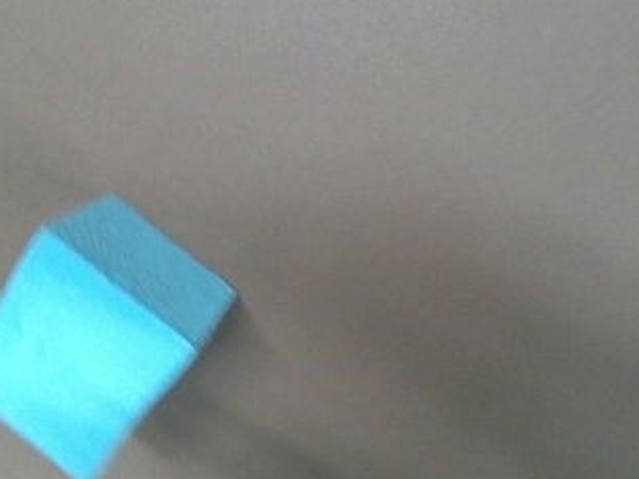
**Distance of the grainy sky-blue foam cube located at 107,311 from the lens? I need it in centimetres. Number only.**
24.3

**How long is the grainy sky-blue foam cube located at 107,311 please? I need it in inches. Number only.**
3.4

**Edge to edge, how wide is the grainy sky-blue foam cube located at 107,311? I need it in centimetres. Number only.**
5.9

